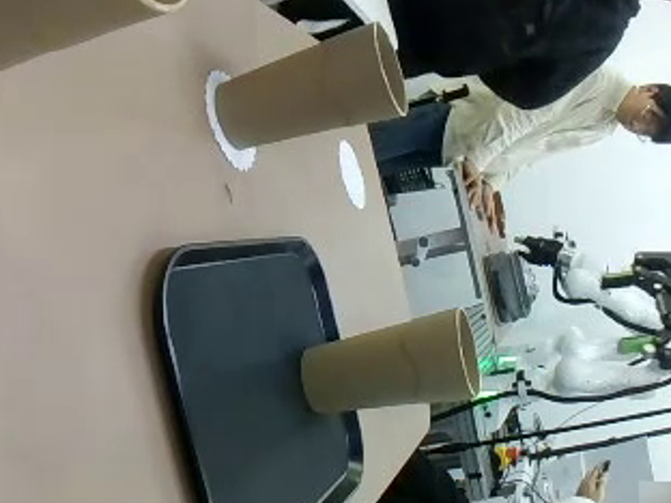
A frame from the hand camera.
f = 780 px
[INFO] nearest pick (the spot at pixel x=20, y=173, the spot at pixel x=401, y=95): The spot at pixel x=20, y=173
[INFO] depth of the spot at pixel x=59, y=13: 25.8 cm
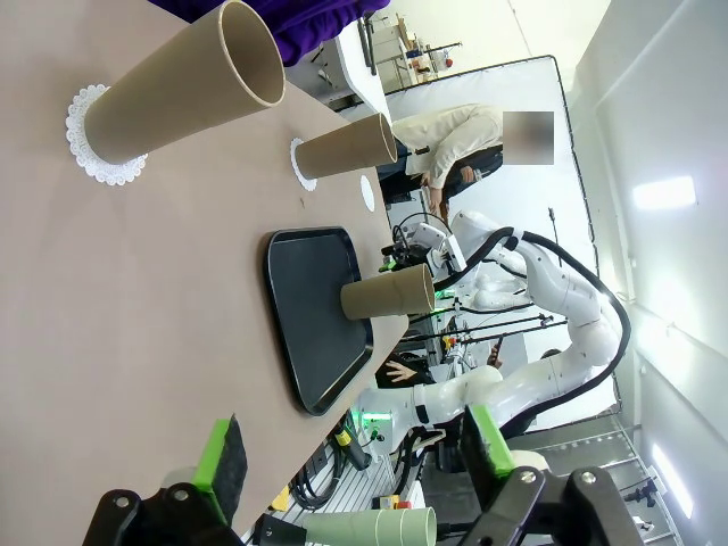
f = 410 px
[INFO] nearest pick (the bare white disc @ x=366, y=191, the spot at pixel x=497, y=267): The bare white disc @ x=366, y=191
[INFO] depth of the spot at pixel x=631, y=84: 254.5 cm
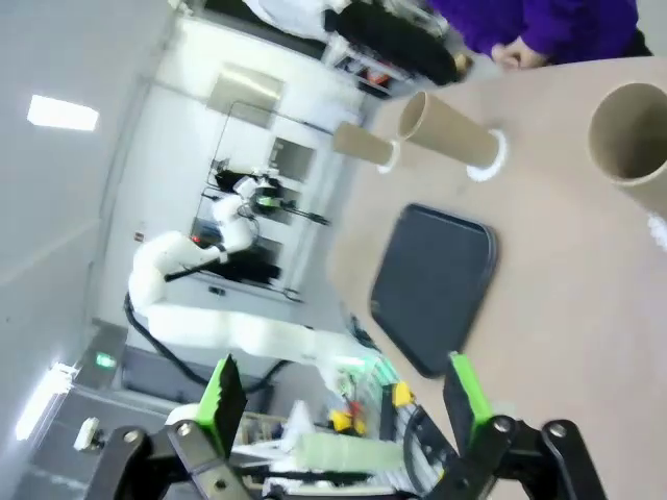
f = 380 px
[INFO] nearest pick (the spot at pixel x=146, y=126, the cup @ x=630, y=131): The cup @ x=630, y=131
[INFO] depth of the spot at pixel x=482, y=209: 57.9 cm
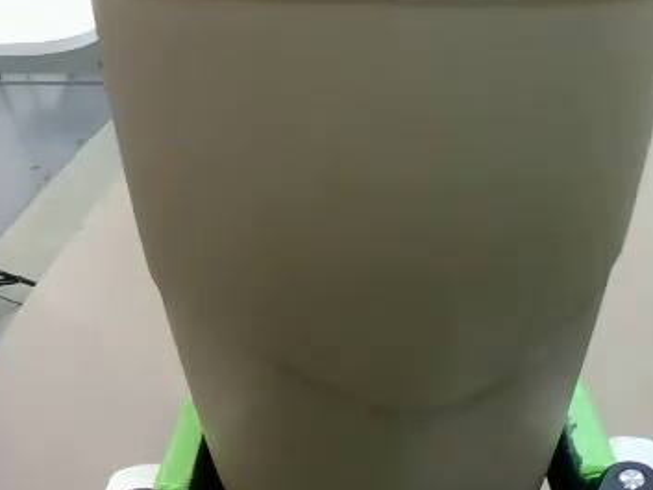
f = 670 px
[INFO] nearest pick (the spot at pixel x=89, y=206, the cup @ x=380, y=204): The cup @ x=380, y=204
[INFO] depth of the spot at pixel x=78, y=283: 29.3 cm
